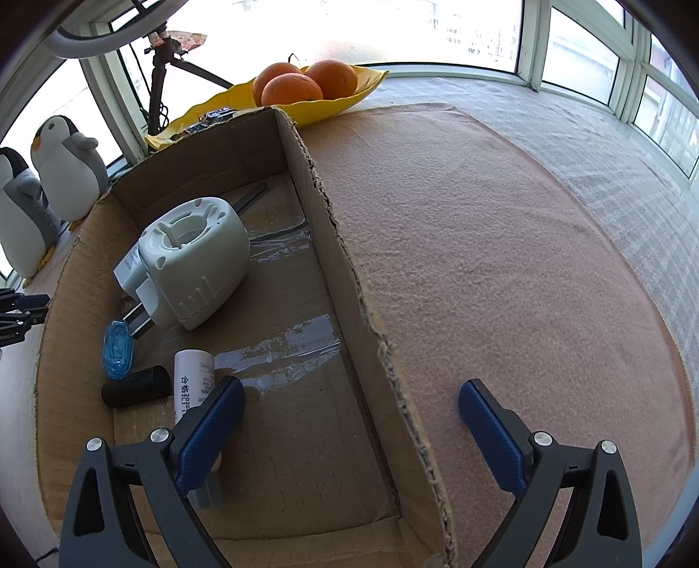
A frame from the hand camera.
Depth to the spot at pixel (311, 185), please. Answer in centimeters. Around 10.4 cm.
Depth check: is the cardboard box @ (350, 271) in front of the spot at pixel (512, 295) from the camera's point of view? yes
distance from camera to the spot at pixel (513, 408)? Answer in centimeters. Roughly 10.3 cm.
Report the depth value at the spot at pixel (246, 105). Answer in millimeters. Depth: 299 mm.
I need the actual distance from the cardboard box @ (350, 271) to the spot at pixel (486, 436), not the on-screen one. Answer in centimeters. Close to 7.7 cm.
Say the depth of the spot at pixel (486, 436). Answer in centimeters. 8.2 cm.
